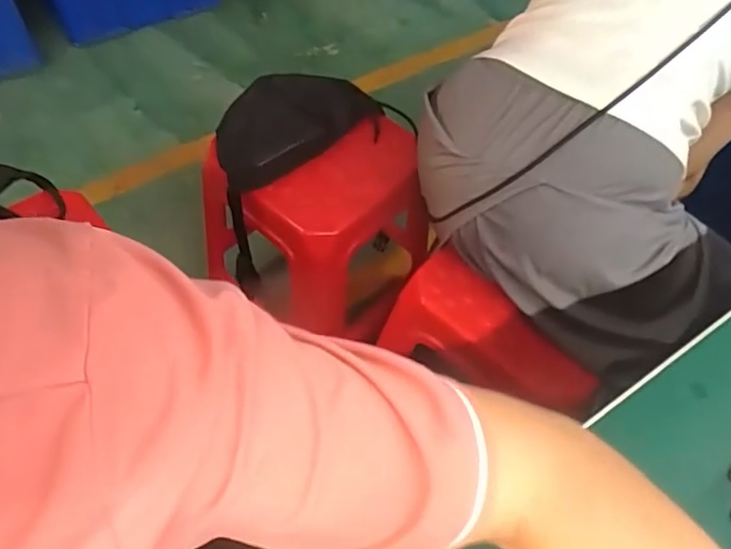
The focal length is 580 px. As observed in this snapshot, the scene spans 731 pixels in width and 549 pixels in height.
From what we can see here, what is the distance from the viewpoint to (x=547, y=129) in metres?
0.65

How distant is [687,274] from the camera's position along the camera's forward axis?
0.67 metres

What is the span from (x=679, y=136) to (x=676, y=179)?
49 millimetres

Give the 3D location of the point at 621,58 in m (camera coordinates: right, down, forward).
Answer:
(0.288, -0.243, 0.650)

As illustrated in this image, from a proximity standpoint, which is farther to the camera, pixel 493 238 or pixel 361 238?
pixel 361 238

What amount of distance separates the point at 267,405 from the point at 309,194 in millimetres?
723

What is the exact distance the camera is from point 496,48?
0.74m

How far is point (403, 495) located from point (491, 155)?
55.0 centimetres

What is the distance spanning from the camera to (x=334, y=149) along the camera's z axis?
898 millimetres

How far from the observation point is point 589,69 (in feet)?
2.12

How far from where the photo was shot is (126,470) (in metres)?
0.17

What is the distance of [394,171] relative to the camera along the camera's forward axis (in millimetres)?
925

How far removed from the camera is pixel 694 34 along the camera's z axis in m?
0.63

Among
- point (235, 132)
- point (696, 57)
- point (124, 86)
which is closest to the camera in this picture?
point (696, 57)

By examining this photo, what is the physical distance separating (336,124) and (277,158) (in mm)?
124

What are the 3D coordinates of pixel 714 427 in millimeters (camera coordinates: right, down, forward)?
(237, 104, 393)

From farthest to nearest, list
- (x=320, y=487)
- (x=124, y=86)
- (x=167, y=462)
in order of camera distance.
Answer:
(x=124, y=86)
(x=320, y=487)
(x=167, y=462)

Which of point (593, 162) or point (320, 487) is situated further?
point (593, 162)

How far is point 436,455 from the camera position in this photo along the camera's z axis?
8.16 inches

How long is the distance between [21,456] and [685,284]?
2.288 ft

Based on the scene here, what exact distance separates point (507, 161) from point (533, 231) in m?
0.09

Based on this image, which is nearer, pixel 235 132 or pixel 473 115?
pixel 473 115

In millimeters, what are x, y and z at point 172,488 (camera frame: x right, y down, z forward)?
(-58, 65, 175)
